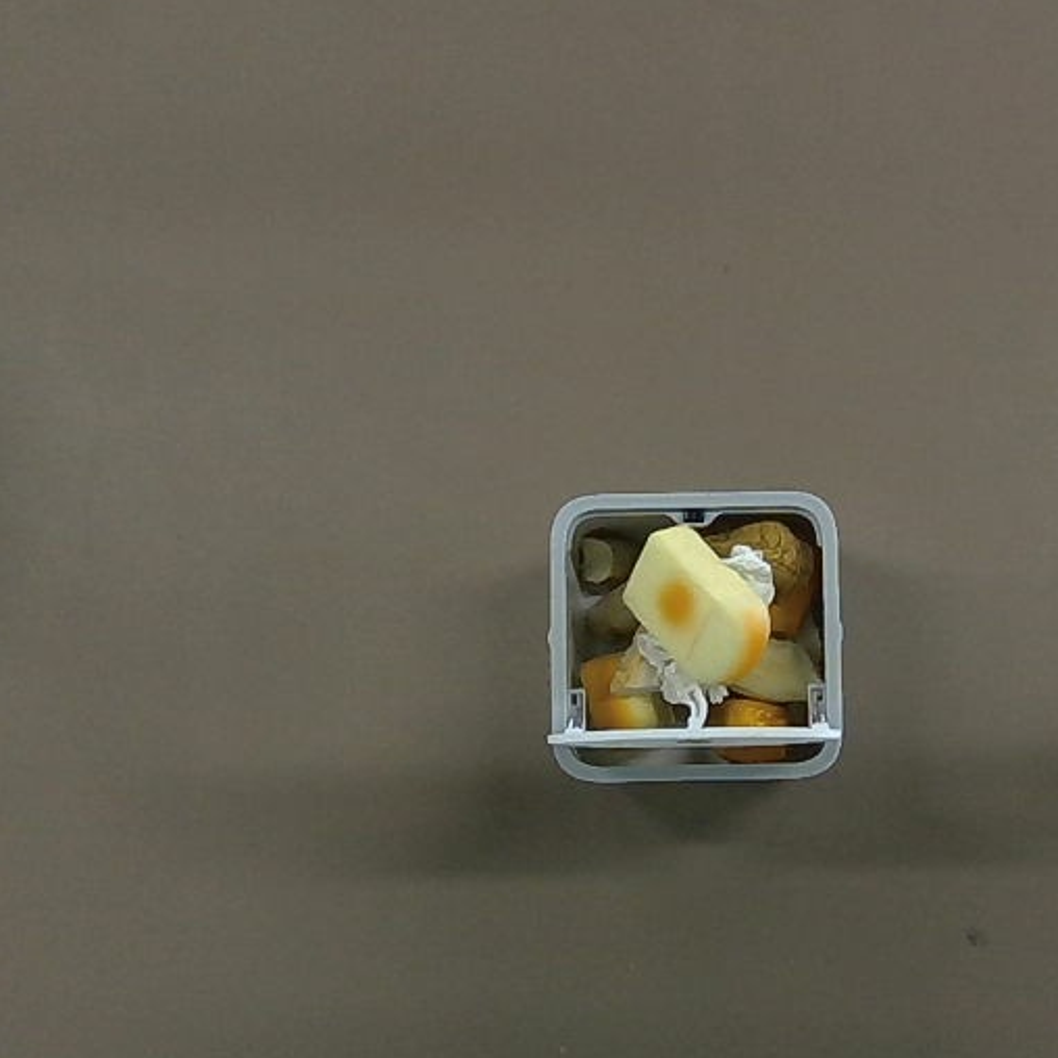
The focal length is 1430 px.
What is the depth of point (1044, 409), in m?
0.872
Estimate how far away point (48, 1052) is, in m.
0.818
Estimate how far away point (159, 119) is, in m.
0.886
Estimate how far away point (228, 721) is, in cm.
84.8
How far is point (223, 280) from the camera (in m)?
0.880
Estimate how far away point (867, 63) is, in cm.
89.1
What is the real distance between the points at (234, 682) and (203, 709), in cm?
2.4
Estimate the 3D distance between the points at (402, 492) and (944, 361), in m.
0.341
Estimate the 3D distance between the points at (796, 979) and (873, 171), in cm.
49.3
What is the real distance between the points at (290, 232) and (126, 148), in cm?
11.6
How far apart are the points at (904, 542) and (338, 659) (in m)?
0.346
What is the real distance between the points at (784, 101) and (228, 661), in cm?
48.3
